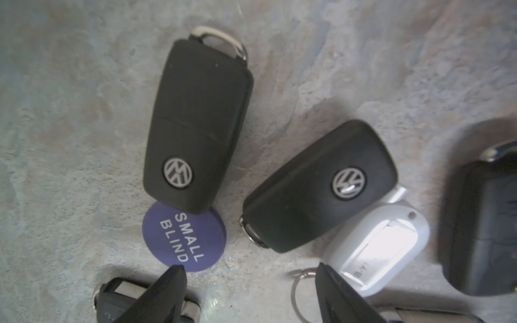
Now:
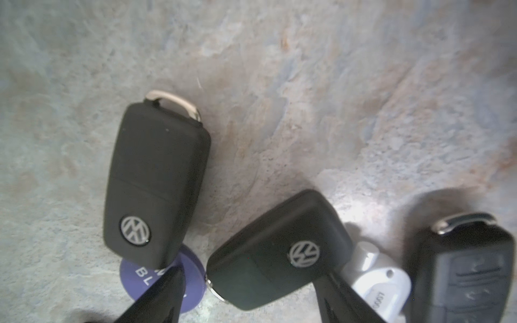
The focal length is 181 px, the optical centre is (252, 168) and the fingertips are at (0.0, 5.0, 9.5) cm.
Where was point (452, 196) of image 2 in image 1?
[500, 127]
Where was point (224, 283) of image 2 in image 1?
[262, 222]
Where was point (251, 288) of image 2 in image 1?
[290, 226]
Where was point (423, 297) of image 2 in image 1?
[467, 231]
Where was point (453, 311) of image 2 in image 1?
[501, 243]
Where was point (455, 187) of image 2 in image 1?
[504, 117]
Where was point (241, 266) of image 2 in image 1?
[282, 200]
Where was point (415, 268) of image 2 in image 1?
[461, 202]
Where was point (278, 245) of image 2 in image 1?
[321, 174]
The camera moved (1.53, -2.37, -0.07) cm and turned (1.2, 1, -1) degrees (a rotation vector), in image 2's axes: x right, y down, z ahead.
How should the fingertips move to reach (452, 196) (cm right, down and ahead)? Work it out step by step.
Match in image 1: (500, 127)
Lens distortion: small
Corrected for the turn = (500, 127) rotated by (-1.2, -1, 1) degrees = (491, 136)
Disparity in y = 136 − 196 = -60 px
Pixels from centre = 136 − 168 = -32 px
Depth = (focal length × move down − pixels from centre × move ahead) / disparity = (181 × (-2.37) − (-32) × (-0.07)) / (-60) = (-428.97 − 2.24) / (-60) = -431.21 / (-60) = 7.2 cm
Right of the camera = (x − centre x) × depth / focal length = (452 − 252) × 7.2 / 181 = 8.0 cm
Down from the camera = (y − centre y) × depth / focal length = (196 − 168) × 7.2 / 181 = 1.1 cm
From the fingertips = (right, down, depth) − fingertips = (8.0, 1.1, 7.2) − (0.0, 5.0, 9.5) = (8.0, -3.9, -2.3) cm
Between the fingers? no
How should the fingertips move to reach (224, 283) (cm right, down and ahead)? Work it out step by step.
Match in image 1: (262, 222)
Lens distortion: small
Corrected for the turn = (262, 222) rotated by (-1.2, -1, 1) degrees = (258, 226)
Disparity in y = 226 − 283 = -57 px
Pixels from centre = 226 − 168 = 58 px
Depth = (focal length × move down − pixels from centre × move ahead) / disparity = (181 × (-2.37) − 58 × (-0.07)) / (-57) = (-428.97 − (-4.06)) / (-57) = -424.91 / (-57) = 7.5 cm
Right of the camera ≈ -1.1 cm
Down from the camera ≈ 4.4 cm
From the fingertips = (right, down, depth) − fingertips = (-1.1, 4.4, 7.5) − (0.0, 5.0, 9.5) = (-1.1, -0.6, -2.0) cm
Between the fingers? maybe
